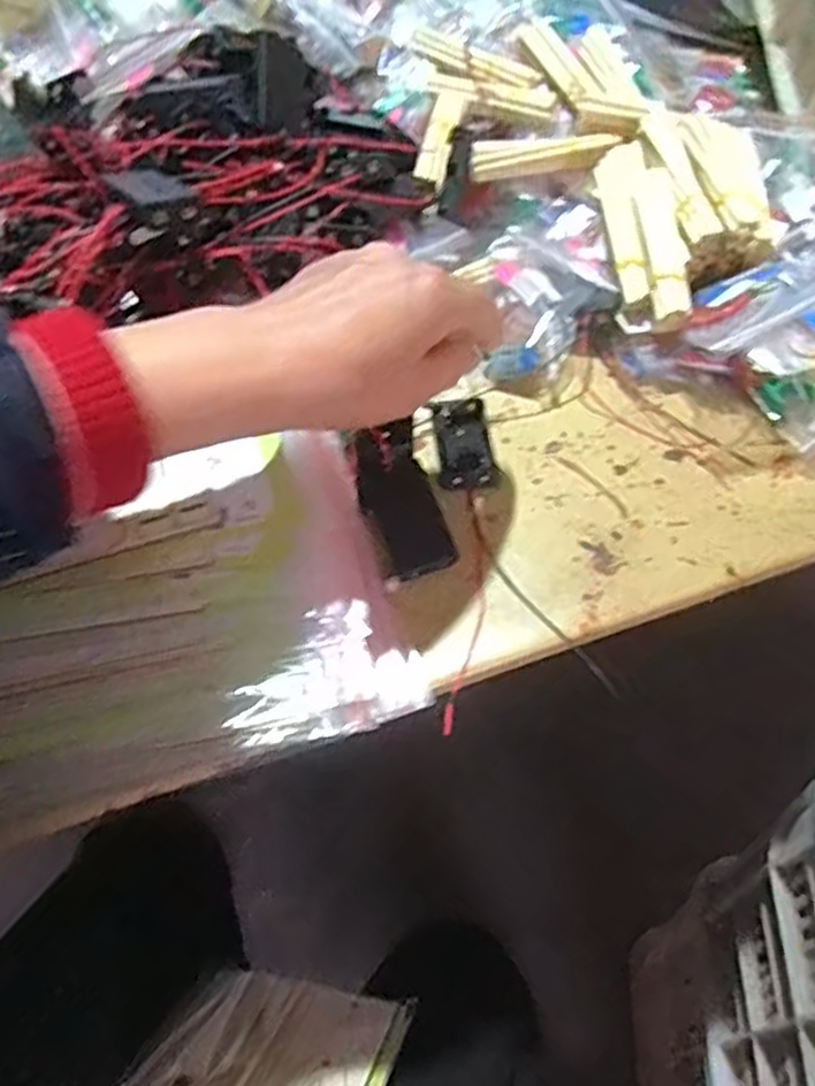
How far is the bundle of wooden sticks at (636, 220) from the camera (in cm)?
48.7
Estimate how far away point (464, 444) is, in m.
0.452
